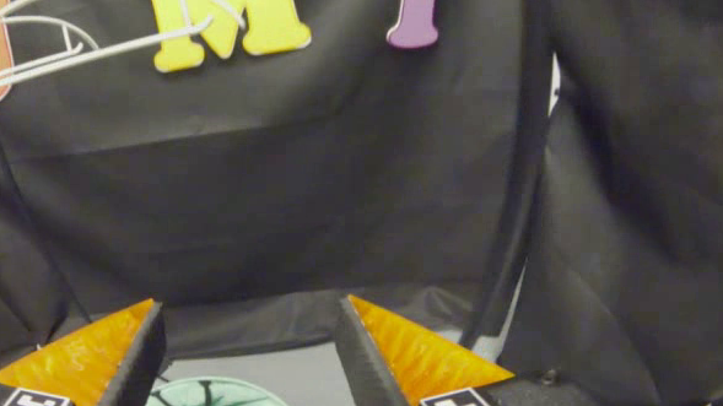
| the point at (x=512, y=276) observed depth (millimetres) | 1197 |
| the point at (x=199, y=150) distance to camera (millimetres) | 842 |
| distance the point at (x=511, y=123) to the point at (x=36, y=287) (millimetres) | 1516 |
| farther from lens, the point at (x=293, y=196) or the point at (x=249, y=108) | point at (x=293, y=196) |
